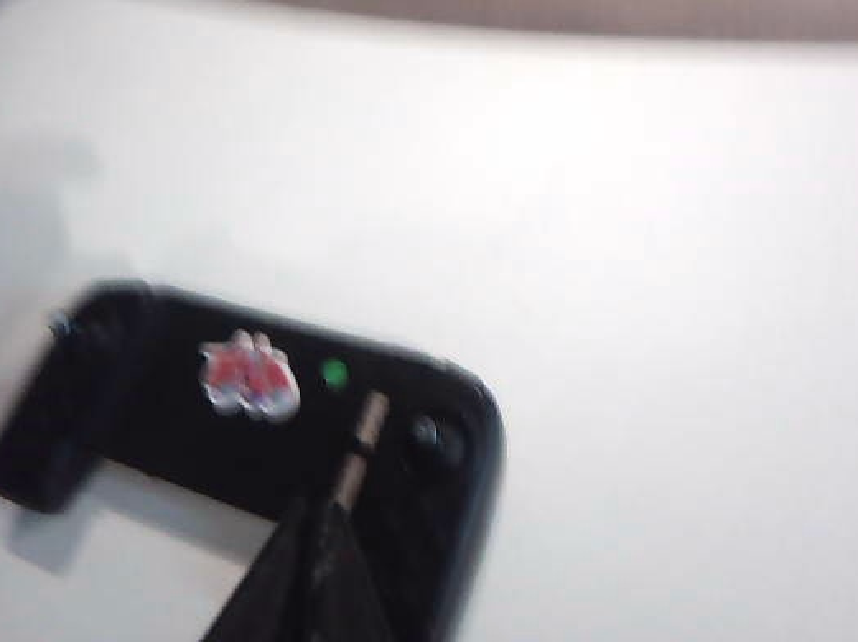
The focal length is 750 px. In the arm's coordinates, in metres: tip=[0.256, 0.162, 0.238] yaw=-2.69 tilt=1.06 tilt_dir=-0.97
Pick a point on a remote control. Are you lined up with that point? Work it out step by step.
Remote control: pixel (181, 428)
Where the gripper would land if lowered straight down: (510, 615)
Error right in the image ~ -0.134 m
Error up in the image ~ 0.067 m
Image right, in the arm's axes = (cos(yaw), sin(yaw)) = (cos(-2.69), sin(-2.69)) = (-0.900, -0.436)
Image up, in the arm's axes = (-sin(yaw), cos(yaw)) = (0.436, -0.900)
Move = error right * image right + error up * image up = -0.134 * (-0.900, -0.436) + 0.067 * (0.436, -0.900) = (0.150, -0.002) m
Target = tip + move = (0.256, 0.162) + (0.150, -0.002) = (0.406, 0.160) m
Length of the move = sqrt(0.150**2 + (-0.002)**2) = 0.150 m
Lined up (within 0.02 m)? 0.150 >= 0.02, so no
